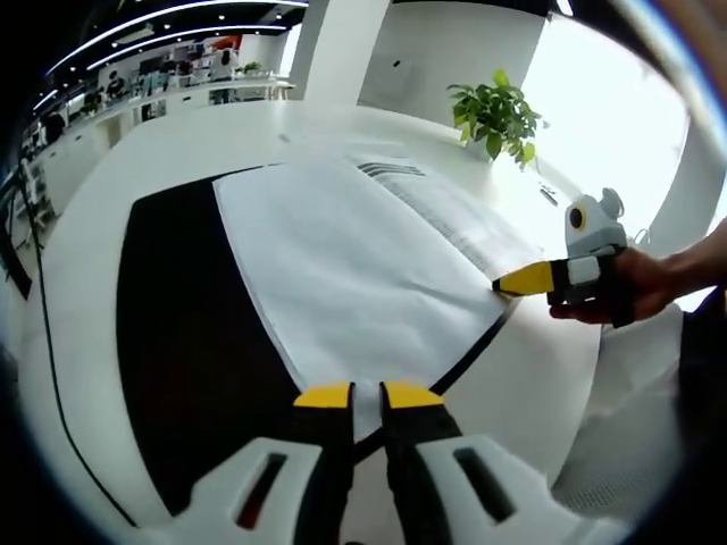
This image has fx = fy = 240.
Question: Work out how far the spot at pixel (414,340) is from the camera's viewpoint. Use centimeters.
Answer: That's 15.0 cm.

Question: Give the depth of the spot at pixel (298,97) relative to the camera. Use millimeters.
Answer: Around 2133 mm.

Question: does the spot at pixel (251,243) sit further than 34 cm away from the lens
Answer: No

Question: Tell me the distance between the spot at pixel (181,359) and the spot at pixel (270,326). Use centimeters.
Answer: It comes to 6.2 cm.

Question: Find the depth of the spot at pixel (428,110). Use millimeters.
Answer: Its depth is about 2331 mm.

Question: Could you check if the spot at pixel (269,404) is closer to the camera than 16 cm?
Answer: Yes

